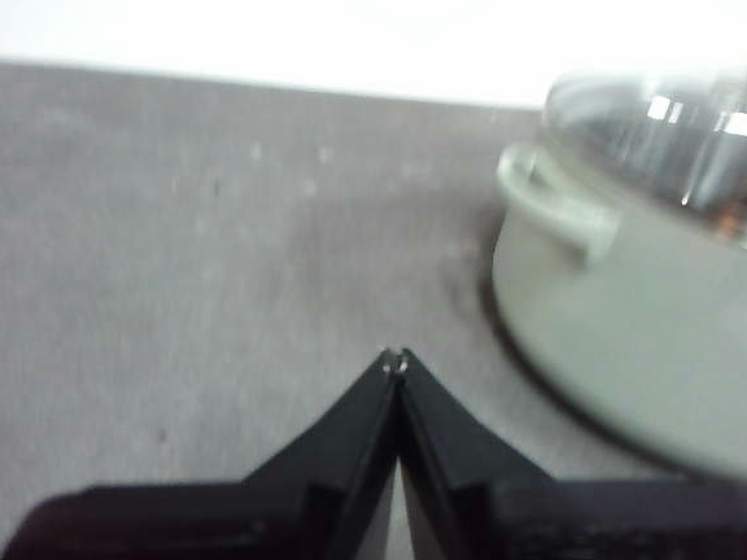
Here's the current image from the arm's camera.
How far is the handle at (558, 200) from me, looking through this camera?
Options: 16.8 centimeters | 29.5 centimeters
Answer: 29.5 centimeters
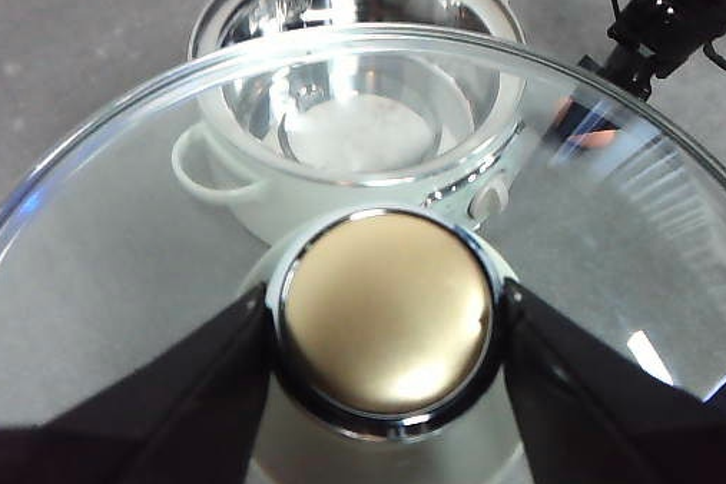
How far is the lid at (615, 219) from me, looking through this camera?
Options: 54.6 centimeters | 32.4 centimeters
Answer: 54.6 centimeters
